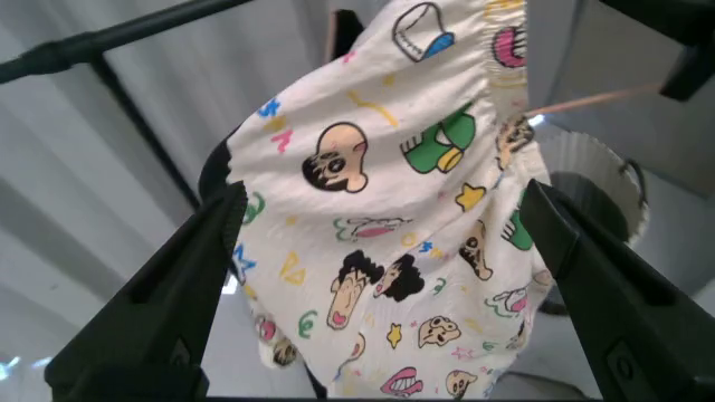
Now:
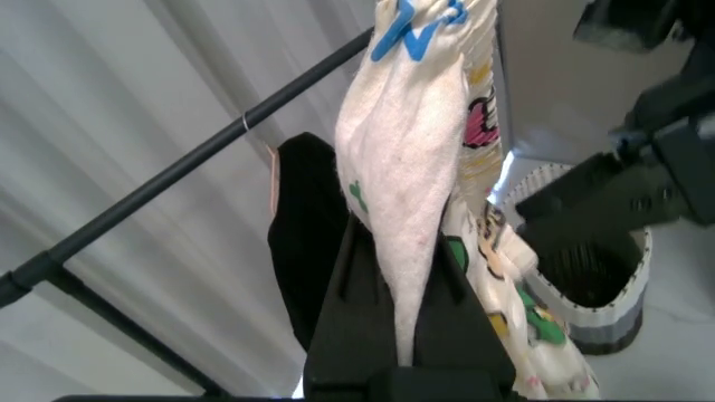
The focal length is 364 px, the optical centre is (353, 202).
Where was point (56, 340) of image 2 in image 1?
[67, 142]
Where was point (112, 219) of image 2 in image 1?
[161, 24]
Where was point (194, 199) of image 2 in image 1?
[227, 51]
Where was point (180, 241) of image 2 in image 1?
[202, 90]
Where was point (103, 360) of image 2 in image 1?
[106, 177]
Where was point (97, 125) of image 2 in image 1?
out of view
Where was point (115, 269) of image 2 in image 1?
[134, 95]
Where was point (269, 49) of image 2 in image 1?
out of view
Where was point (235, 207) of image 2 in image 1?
[263, 74]
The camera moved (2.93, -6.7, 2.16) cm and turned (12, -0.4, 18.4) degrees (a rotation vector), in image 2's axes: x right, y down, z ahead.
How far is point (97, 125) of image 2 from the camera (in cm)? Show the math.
Match in image 1: out of view, so can't triangulate
Depth by eye ≈ 80.8 cm
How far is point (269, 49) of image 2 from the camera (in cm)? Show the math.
Match in image 1: out of view, so can't triangulate
Depth by eye ≈ 97.0 cm
